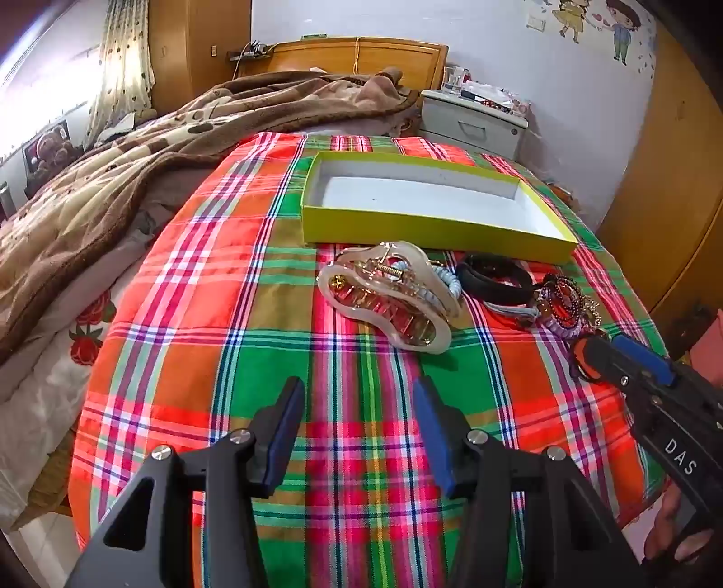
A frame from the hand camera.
Between the point at (312, 317) and the point at (157, 131), what's closest to the camera? -> The point at (312, 317) is nearer the lens.
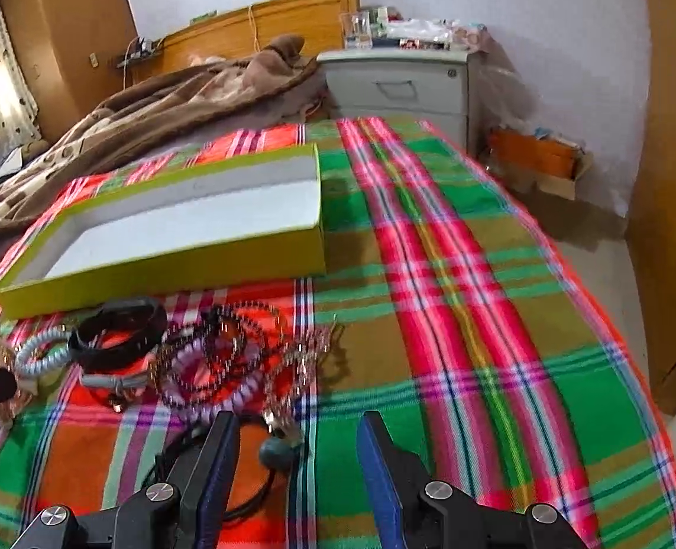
Between the point at (164, 136) and the point at (282, 352), what's closest to the camera? -> The point at (282, 352) is nearer the lens.
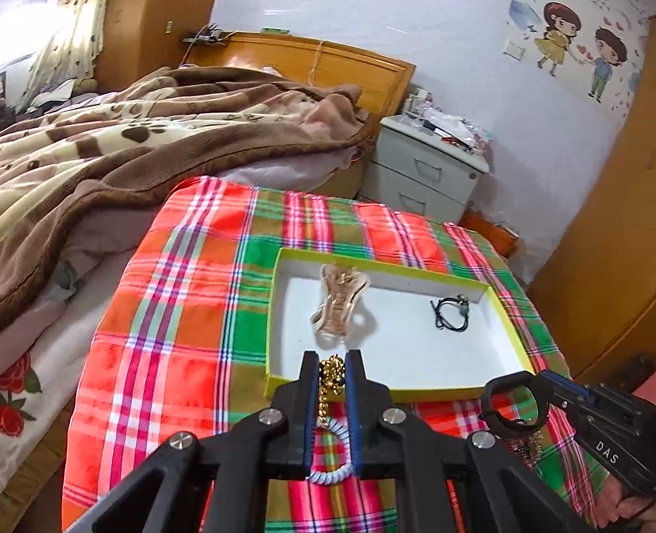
Between the point at (143, 349) and the point at (478, 179), what's closest to the camera? -> The point at (143, 349) is nearer the lens.
